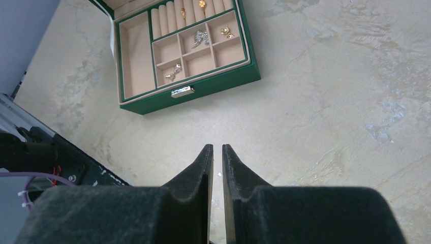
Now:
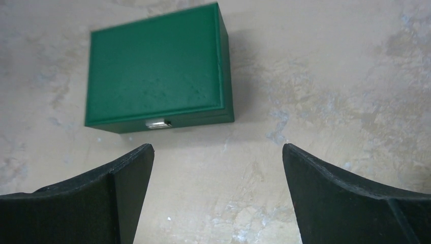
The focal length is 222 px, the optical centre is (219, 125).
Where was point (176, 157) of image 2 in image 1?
[248, 115]
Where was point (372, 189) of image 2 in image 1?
on the gripper
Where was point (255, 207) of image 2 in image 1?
hidden
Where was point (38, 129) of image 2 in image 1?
hidden
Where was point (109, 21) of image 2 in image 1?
out of view
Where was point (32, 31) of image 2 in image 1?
out of view
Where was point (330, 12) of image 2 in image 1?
out of view
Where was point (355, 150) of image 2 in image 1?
out of view
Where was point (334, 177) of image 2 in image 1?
on the gripper
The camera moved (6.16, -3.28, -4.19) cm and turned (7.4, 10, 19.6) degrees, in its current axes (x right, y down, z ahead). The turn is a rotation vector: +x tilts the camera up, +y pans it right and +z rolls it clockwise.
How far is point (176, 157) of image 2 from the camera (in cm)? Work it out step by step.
In image 1: (248, 115)
Lens distortion: small
Without the rotation = (248, 115) rotated by (-7.4, -10, -19.6) degrees = (210, 141)
Parallax in x = 210 - 176 = 34 px
Pixels from centre = 210 - 219 = -9 px
Depth = (focal length * move right - pixels from centre * move ahead) / parallax = (222 * 6.16 - (-9) * (-4.19)) / 34 = (1367.52 - 37.71) / 34 = 1329.81 / 34 = 39.1 cm
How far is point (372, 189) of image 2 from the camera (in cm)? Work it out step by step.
In image 1: it moves with the camera, so can't triangulate
Estimated depth: about 7.3 cm
